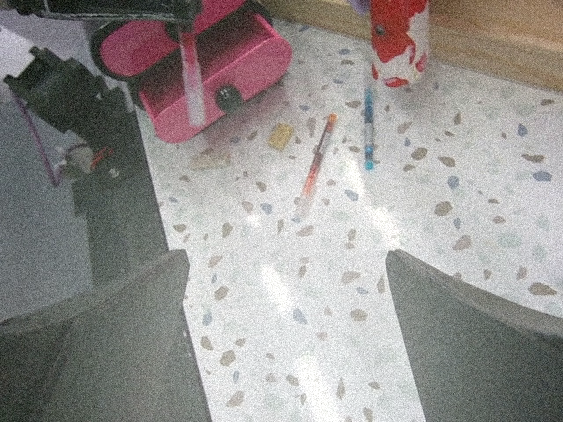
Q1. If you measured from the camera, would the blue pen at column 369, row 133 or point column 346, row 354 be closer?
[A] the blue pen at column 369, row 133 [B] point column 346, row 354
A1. [B]

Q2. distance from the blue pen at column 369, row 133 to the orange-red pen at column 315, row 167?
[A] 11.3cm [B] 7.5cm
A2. [B]

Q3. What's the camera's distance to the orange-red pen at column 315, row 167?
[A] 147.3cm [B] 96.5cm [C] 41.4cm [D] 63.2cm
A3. [C]

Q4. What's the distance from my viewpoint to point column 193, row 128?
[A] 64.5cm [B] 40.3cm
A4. [B]

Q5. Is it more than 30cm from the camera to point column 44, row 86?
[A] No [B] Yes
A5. [B]

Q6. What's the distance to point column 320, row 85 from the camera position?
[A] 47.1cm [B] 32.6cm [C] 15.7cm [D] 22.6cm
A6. [A]

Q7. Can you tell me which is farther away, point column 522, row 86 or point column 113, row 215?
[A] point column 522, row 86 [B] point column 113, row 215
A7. [B]

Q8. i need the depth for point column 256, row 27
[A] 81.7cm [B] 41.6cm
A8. [B]

